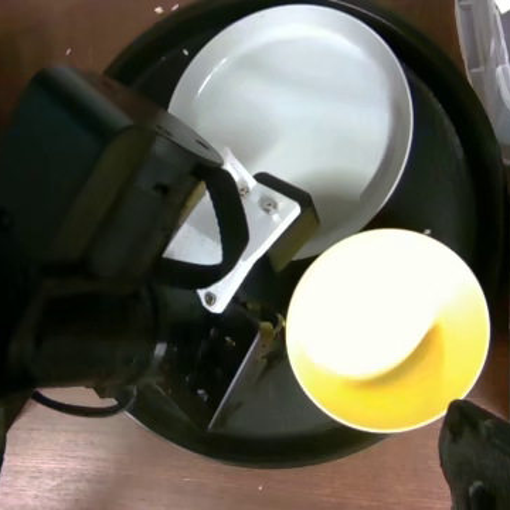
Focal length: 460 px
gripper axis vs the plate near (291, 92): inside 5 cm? no
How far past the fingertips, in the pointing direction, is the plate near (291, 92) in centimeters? In the pointing direction, the distance still to close between the jaws and the plate near (291, 92) is 29.8 cm.
